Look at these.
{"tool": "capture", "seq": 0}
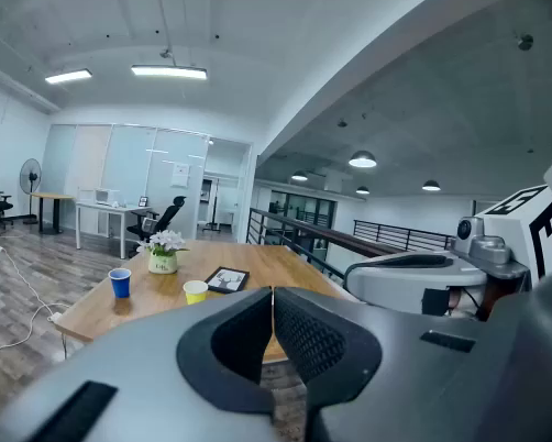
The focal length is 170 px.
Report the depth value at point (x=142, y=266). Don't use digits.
Sixty-two centimetres.
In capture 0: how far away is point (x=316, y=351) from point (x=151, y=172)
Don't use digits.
Three hundred eighty-seven centimetres.
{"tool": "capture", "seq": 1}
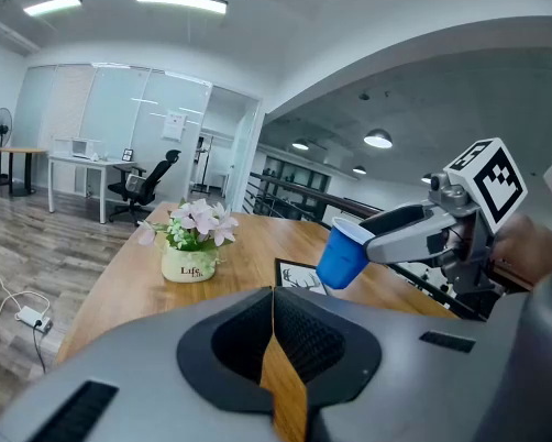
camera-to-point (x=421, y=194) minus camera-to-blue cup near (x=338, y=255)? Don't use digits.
Three hundred seventy-nine centimetres.
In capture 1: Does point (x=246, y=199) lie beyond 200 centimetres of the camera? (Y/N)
Y.
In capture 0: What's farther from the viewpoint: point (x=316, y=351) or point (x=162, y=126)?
Point (x=162, y=126).
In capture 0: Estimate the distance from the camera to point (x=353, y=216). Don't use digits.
Five hundred eighty-one centimetres.
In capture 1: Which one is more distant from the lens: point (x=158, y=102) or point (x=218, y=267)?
Point (x=158, y=102).
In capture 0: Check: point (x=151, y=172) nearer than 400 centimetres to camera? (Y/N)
Y.
